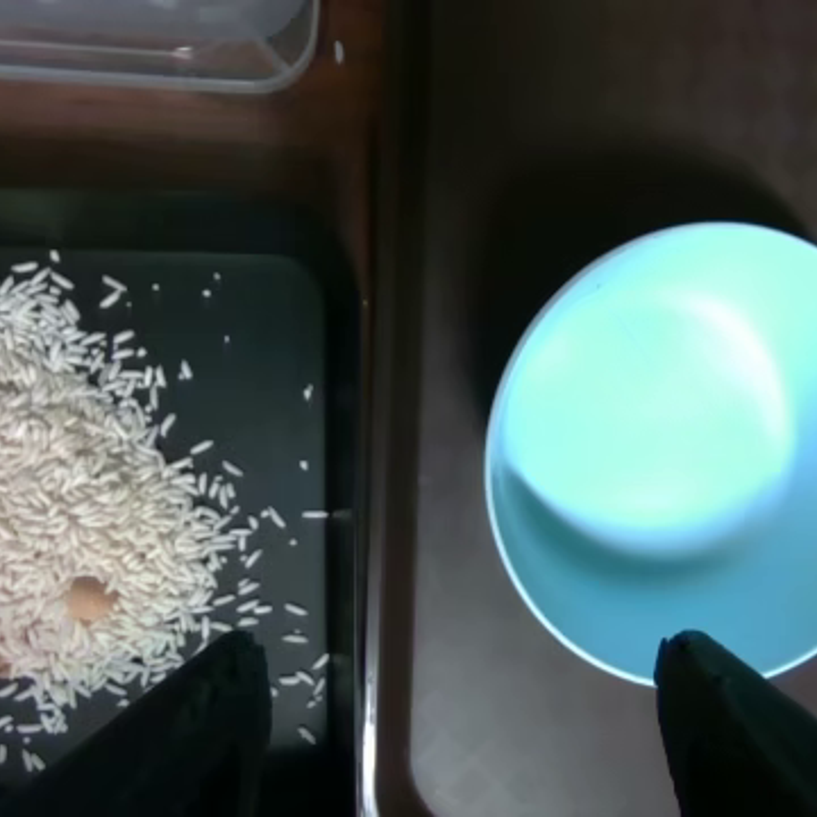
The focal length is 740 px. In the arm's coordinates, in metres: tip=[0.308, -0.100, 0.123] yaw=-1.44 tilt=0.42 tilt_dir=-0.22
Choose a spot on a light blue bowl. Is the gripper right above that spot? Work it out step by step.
Light blue bowl: at (709, 441)
Where the gripper would land: (390, 496)
Offset right in the image ≈ 0.099 m
Offset up in the image ≈ 0.017 m
Image right, in the arm's axes = (cos(yaw), sin(yaw)) = (cos(-1.44), sin(-1.44)) = (0.130, -0.991)
Image up, in the arm's axes = (-sin(yaw), cos(yaw)) = (0.991, 0.130)
Move = offset right × image right + offset up × image up = 0.099 × (0.130, -0.991) + 0.017 × (0.991, 0.130) = (0.030, -0.096) m
Target = tip + move = (0.308, -0.100) + (0.030, -0.096) = (0.338, -0.196) m
Distance to move = √(0.030² + (-0.096)²) = 0.101 m
Lined up (within 0.02 m)? 0.101 ≥ 0.02, so no
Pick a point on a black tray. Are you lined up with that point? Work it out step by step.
Black tray: at (264, 339)
Where the gripper would land: (390, 496)
Offset right in the image ≈ -0.037 m
Offset up in the image ≈ 0.046 m
Image right, in the arm's axes = (cos(yaw), sin(yaw)) = (cos(-1.44), sin(-1.44)) = (0.130, -0.991)
Image up, in the arm's axes = (-sin(yaw), cos(yaw)) = (0.991, 0.130)
Move = offset right × image right + offset up × image up = -0.037 × (0.130, -0.991) + 0.046 × (0.991, 0.130) = (0.041, 0.043) m
Target = tip + move = (0.308, -0.100) + (0.041, 0.043) = (0.349, -0.057) m
Distance to move = √(0.041² + 0.043²) = 0.059 m
Lined up (within 0.02 m)? 0.059 ≥ 0.02, so no
